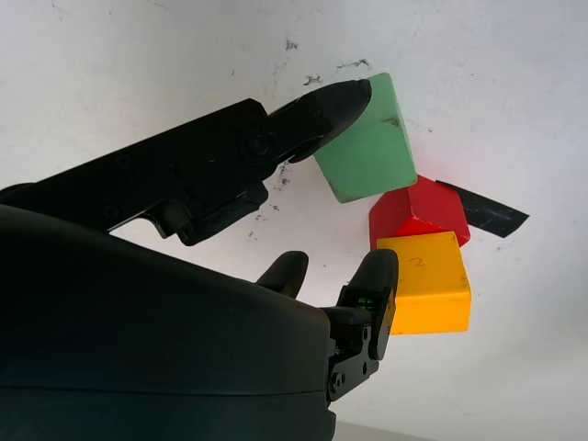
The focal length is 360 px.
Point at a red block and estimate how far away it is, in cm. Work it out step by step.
Position in the image: (425, 207)
Edge pixels: (369, 213), (462, 209)
Apparent span = sqrt((462 - 369)^2 + (213 - 209)^2) = 93 px
Real span ≈ 6.5 cm
Depth = focal length * real span / apparent span = 360 * 6.5 / 93 = 25.2 cm
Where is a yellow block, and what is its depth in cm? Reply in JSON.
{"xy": [434, 294], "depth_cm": 19.9}
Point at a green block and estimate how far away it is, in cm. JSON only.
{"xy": [366, 161], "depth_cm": 19.3}
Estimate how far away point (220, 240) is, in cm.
32.9
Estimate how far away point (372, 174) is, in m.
0.198
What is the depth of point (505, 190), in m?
0.261
